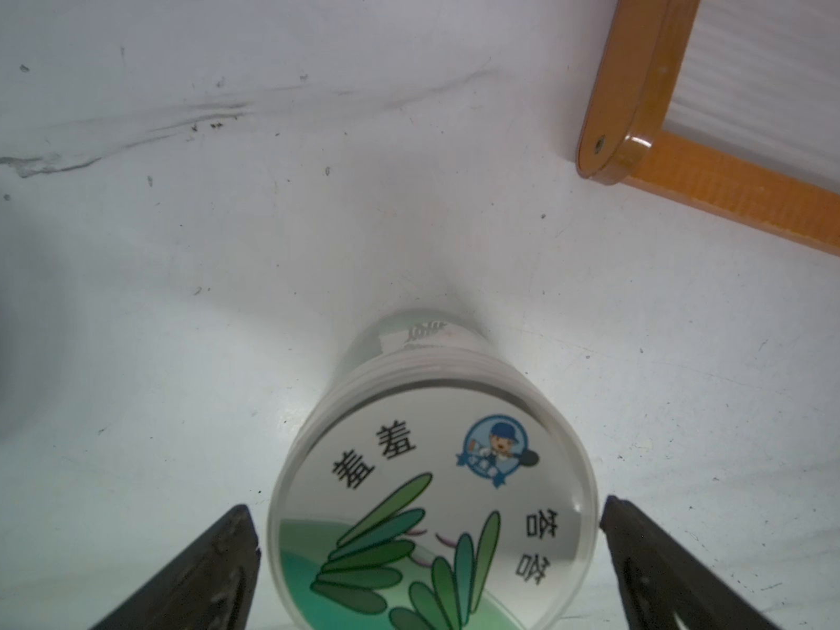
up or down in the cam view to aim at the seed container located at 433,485 up
